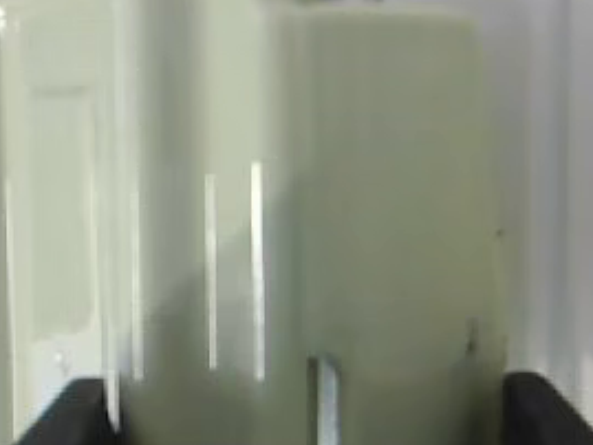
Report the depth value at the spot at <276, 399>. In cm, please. 9.1 cm
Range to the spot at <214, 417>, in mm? 95 mm
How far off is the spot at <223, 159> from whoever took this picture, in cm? 9.2 cm
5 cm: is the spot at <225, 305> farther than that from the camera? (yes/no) yes
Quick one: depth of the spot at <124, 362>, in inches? 4.1 in
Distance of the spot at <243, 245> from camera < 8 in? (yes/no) yes
